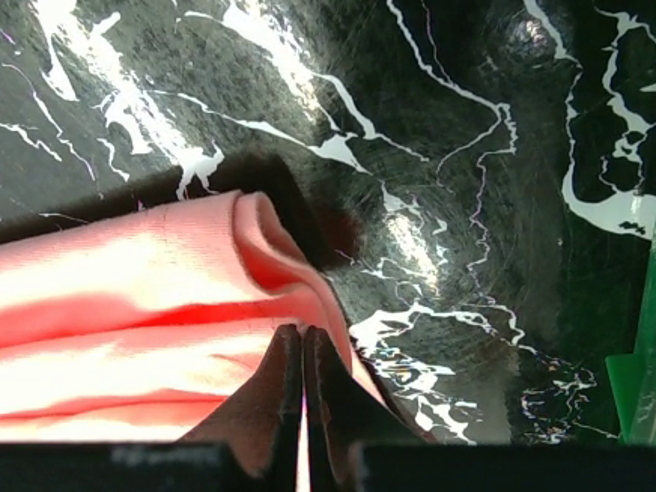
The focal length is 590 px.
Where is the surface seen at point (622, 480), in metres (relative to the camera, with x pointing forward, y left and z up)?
(0.033, -0.017, -0.013)

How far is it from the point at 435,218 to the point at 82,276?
0.330ft

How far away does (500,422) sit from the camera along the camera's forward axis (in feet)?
0.74

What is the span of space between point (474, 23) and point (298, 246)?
75 millimetres

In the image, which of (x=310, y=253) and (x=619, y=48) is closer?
(x=619, y=48)

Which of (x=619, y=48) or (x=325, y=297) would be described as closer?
(x=619, y=48)

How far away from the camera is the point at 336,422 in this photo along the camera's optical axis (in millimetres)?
87

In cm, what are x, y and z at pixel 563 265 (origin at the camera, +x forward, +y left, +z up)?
(15.3, -6.0, -0.5)

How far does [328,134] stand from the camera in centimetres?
13.0

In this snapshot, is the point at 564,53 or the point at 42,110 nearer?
the point at 564,53

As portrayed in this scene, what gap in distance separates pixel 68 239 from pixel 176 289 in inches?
1.30

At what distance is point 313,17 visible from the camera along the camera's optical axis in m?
0.11

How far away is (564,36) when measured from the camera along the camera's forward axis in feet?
0.35

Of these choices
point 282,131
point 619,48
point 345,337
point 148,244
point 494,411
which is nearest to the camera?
point 619,48

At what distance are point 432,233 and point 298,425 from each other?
73 millimetres

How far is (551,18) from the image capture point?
104 mm

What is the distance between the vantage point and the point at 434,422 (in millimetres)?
232

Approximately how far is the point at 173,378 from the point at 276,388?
0.338 ft

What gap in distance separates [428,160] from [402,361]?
0.09 metres

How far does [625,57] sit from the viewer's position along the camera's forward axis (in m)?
0.11

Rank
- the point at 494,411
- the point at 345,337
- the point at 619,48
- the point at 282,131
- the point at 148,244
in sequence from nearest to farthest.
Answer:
the point at 619,48 → the point at 282,131 → the point at 148,244 → the point at 345,337 → the point at 494,411

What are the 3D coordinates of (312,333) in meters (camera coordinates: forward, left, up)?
(0.140, 0.004, -0.021)

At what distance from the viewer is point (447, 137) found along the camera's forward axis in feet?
0.41
